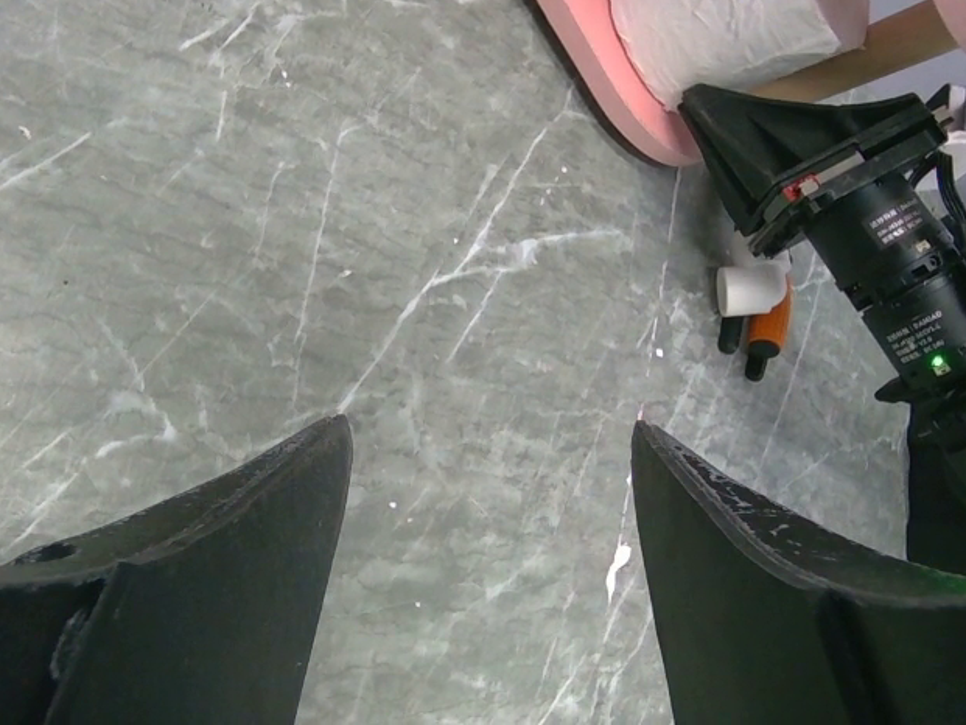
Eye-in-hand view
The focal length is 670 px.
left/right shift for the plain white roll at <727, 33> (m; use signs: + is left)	-0.113
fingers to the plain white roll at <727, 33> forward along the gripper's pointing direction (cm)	27.1
